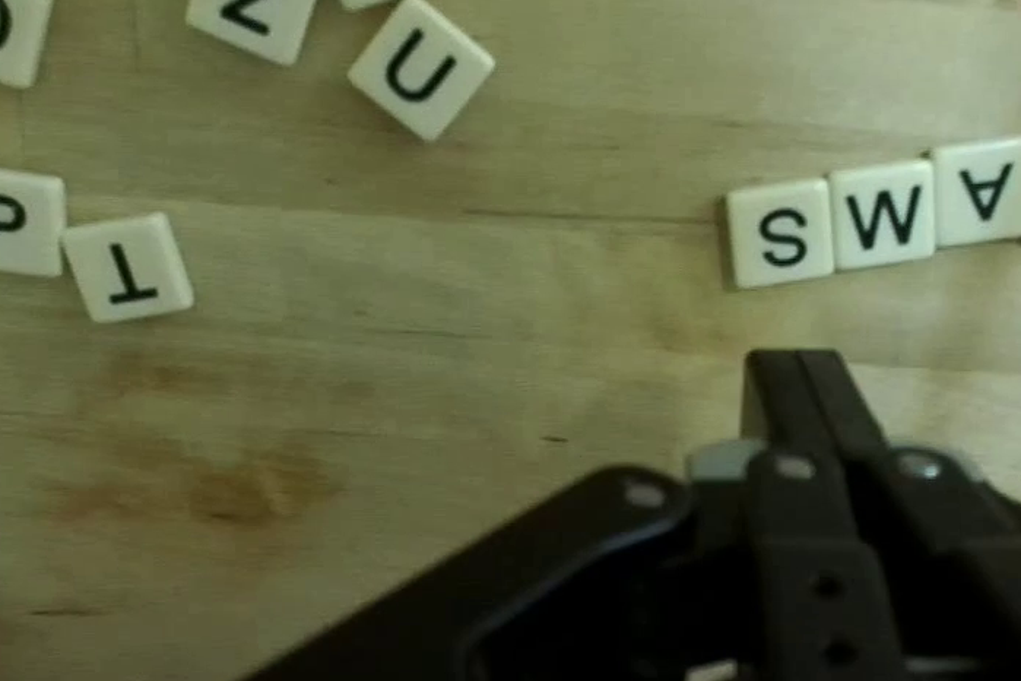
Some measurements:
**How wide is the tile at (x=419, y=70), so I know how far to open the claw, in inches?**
0.7 in

